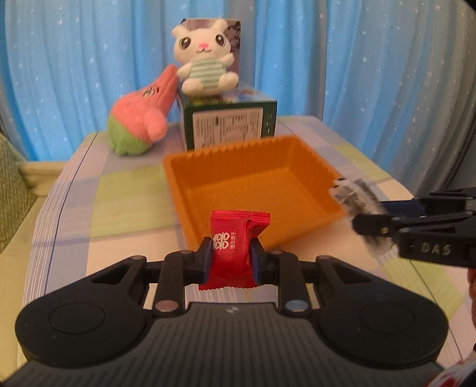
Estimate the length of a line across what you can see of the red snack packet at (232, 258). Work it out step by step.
True size ≈ 5.4 cm
Edge pixels: (228, 287), (241, 210)
Size in pixels = √((241 − 228)² + (287 − 210)²) = 78 px
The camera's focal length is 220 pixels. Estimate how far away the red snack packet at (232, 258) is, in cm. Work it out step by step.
Depth = focal length × true size ÷ size in pixels = 220 × 5.4 ÷ 78 = 15.2 cm
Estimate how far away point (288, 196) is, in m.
0.40
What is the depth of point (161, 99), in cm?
48.9
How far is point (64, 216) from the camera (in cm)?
32.7
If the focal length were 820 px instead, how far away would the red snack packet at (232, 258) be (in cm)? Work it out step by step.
Depth = focal length × true size ÷ size in pixels = 820 × 5.4 ÷ 78 = 56.8 cm
